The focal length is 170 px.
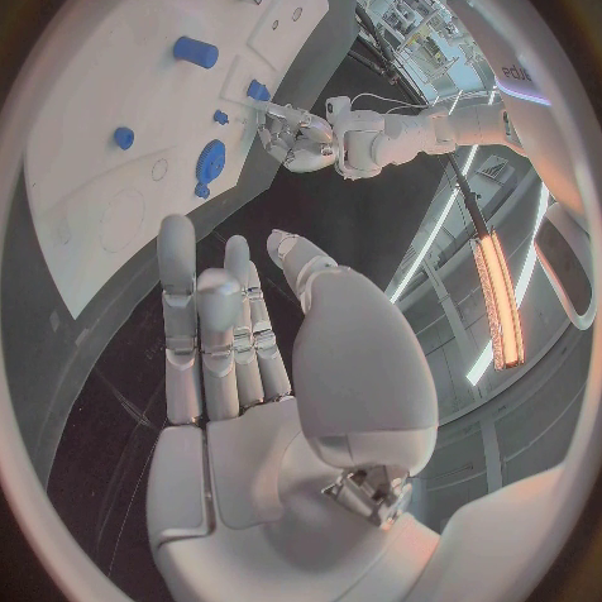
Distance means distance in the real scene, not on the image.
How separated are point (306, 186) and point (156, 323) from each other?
0.887m

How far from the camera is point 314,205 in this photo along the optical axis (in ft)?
2.856

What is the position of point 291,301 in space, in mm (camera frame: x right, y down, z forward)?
(-55, 4, 1007)

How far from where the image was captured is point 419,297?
2461mm

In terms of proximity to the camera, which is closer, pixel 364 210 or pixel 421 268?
pixel 364 210

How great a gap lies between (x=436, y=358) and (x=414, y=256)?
1388 millimetres

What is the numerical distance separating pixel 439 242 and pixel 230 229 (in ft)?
10.008

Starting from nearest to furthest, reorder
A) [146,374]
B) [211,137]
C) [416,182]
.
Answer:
1. [211,137]
2. [146,374]
3. [416,182]

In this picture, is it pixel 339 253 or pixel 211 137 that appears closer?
pixel 211 137

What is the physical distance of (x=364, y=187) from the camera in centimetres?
79.9

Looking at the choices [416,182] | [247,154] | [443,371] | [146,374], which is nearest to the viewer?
[247,154]

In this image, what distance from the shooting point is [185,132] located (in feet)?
0.453

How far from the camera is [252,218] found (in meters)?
0.914

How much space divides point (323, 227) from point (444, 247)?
2523 mm

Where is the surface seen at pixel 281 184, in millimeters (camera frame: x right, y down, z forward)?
(-101, -494, 823)

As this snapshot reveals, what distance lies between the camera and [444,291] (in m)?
1.839

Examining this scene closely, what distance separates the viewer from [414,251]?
2548 millimetres

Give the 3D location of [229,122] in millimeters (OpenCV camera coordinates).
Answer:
(-110, -226, 199)

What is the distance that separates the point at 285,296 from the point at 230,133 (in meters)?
0.805

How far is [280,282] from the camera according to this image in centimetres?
107.5

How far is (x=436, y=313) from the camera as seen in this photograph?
2092 millimetres

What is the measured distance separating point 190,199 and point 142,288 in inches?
5.95

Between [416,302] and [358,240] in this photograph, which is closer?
[358,240]
